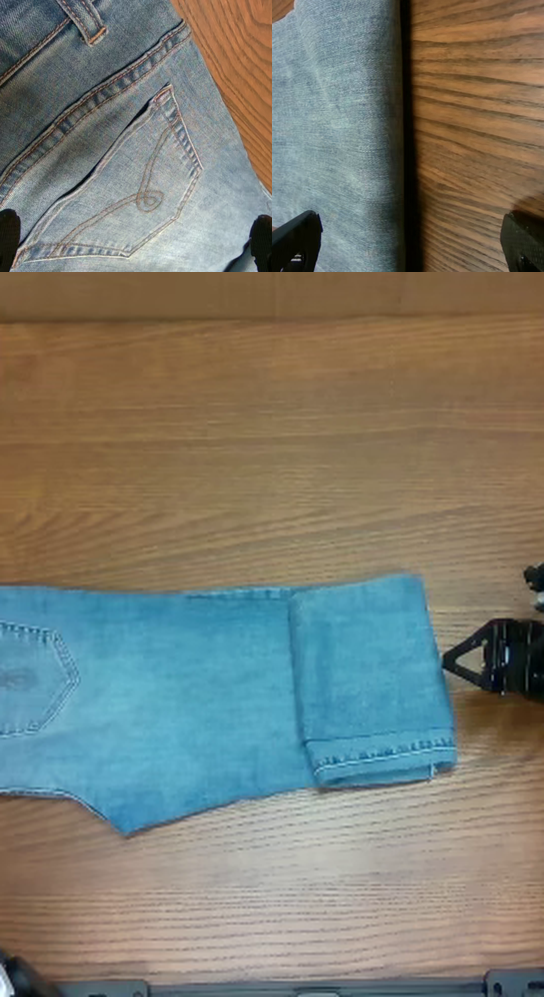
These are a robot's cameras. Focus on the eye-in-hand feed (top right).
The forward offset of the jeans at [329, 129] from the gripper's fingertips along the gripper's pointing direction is 59 millimetres.
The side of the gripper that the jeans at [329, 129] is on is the left.
